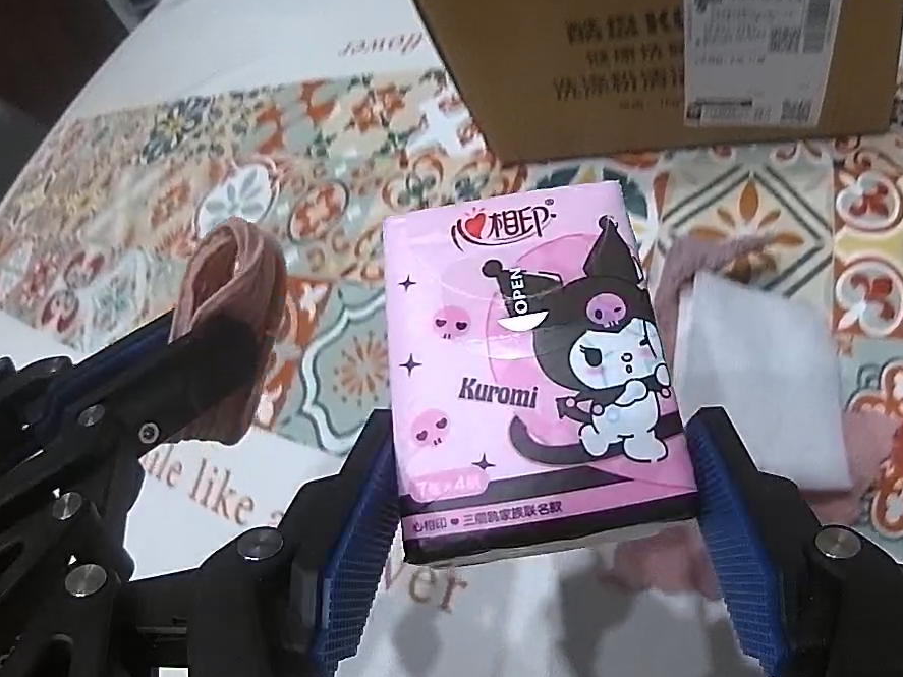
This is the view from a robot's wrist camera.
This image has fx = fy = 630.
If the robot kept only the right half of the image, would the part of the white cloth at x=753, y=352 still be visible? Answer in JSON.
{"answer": "yes"}
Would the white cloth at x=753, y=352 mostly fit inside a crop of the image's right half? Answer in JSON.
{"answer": "yes"}
